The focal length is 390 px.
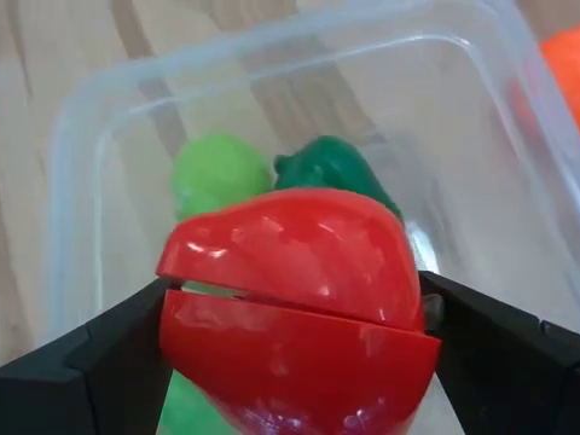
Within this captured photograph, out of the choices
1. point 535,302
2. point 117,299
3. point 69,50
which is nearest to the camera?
point 535,302

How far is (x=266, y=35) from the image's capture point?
0.232 meters

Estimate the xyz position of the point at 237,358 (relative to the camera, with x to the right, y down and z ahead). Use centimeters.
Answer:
(-1.0, 2.7, 7.6)

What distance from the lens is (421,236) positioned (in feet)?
0.608

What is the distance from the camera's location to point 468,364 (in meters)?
0.084

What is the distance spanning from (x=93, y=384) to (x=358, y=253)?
5.2cm

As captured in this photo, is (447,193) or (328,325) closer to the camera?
(328,325)

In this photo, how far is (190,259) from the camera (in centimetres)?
8.3

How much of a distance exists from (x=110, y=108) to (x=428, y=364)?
0.746 ft

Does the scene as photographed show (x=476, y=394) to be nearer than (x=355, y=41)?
Yes

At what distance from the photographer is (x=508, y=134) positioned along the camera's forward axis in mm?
194

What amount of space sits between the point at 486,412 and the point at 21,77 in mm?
309

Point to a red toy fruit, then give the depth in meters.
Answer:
[295,307], 0.076 meters

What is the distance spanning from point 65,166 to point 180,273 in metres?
0.183

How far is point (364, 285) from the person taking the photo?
0.076m

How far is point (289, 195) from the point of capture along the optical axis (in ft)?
0.293

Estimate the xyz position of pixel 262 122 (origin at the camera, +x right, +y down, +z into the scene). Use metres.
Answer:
(-0.015, -0.052, 0.214)

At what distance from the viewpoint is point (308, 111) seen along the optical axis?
0.698 ft
